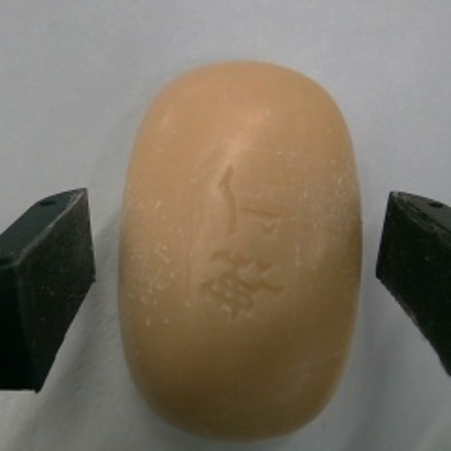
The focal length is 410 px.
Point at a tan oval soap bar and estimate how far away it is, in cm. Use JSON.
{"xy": [239, 247], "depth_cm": 8.2}
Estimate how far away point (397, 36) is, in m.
0.125
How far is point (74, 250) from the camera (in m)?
0.090
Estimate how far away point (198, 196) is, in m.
0.084
